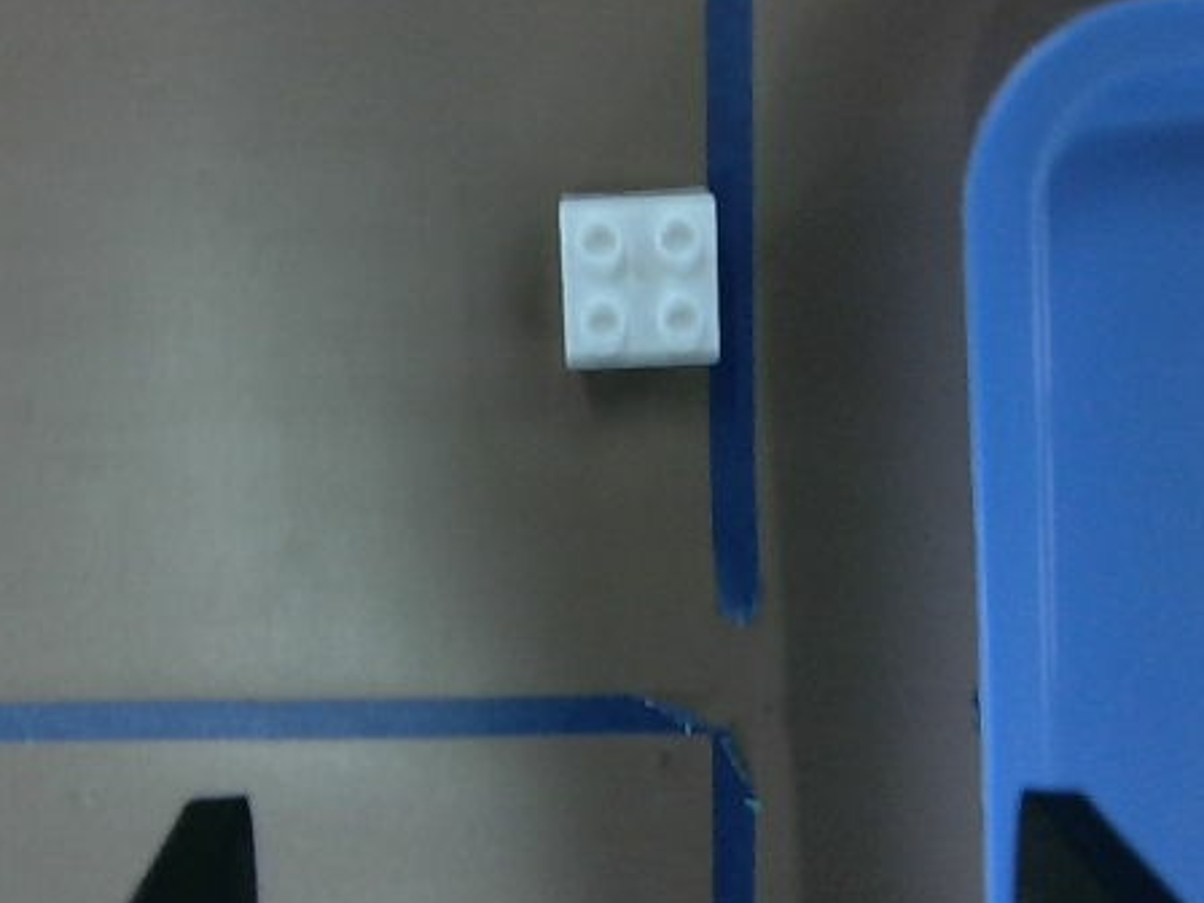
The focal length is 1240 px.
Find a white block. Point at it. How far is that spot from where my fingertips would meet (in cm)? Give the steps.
Where the fingertips would meet: pixel (640, 808), depth ≈ 16.0 cm
White block: pixel (635, 248), depth ≈ 26.0 cm
Ahead = object depth - fingertip depth = 26.0 - 16.0 = 10.0 cm
Right of the fingertips ≈ 0.6 cm
Down from the fingertips ≈ -8.1 cm
Distance = √(ahead² + right² + down²) = √(10.0² + 0.6² + (-8.1)²) = 12.9 cm
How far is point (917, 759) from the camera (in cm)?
28.5
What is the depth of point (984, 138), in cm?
24.4
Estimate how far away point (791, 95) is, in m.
0.26
